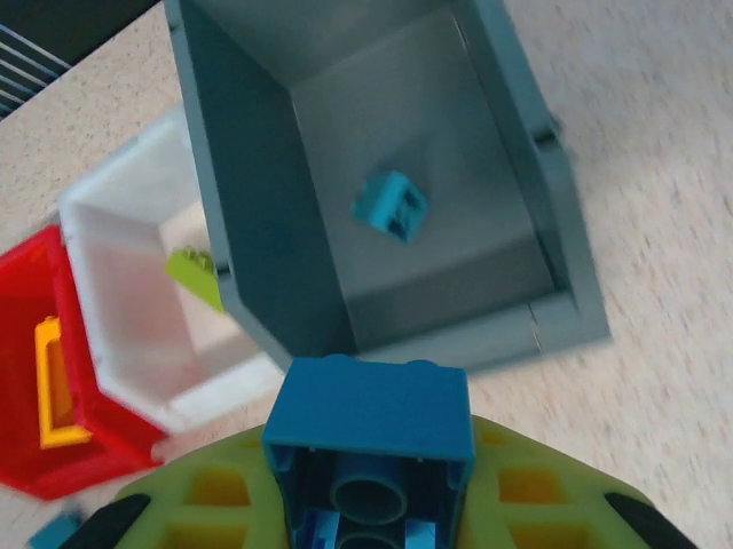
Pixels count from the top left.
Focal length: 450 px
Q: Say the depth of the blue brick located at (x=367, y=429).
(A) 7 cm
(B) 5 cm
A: (A)
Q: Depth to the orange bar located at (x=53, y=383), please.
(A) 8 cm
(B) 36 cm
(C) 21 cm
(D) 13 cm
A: (B)
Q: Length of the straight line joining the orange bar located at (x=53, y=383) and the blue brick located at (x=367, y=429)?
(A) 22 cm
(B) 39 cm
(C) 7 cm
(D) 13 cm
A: (B)
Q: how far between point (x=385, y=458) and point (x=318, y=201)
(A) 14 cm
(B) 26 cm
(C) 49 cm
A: (B)
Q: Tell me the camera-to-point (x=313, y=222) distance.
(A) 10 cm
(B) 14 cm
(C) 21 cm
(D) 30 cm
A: (D)
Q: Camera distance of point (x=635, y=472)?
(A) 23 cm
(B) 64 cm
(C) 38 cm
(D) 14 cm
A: (A)
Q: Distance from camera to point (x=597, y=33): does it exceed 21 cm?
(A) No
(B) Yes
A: (B)
